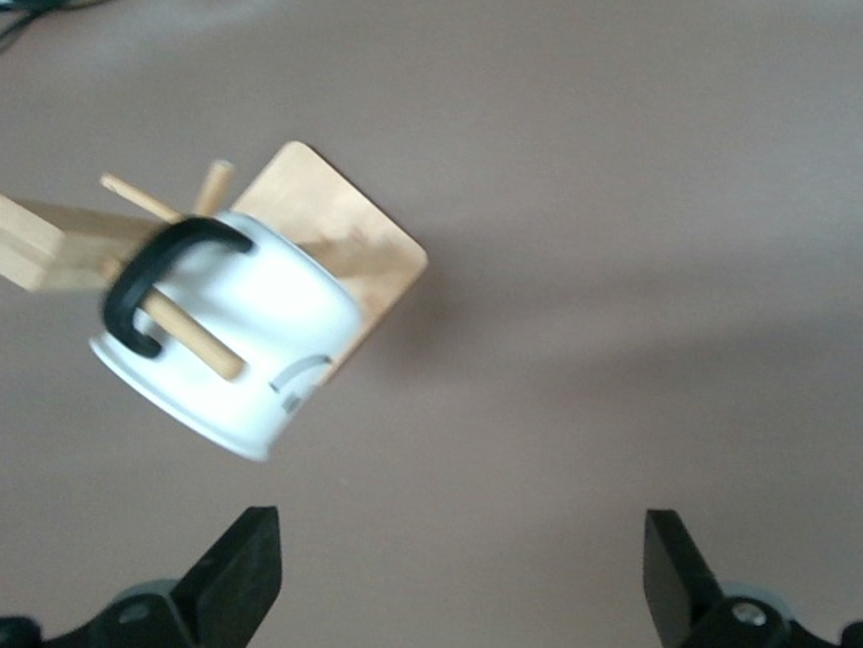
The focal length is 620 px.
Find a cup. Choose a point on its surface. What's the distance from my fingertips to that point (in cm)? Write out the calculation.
Where the fingertips would meet: at (463, 541), depth ≈ 16.4 cm
Cup: at (246, 284), depth ≈ 26.3 cm
Ahead = object depth − fingertip depth = 26.3 − 16.4 = 9.9 cm
Right of the fingertips ≈ -9.9 cm
Down from the fingertips ≈ -7.2 cm
Distance = √(ahead² + right² + down²) = √(9.9² + (-9.9)² + (-7.2)²) = 15.7 cm
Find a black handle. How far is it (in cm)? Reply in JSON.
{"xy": [189, 232], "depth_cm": 23.6}
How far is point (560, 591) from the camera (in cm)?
57.1
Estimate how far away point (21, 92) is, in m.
0.55
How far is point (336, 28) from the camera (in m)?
0.55
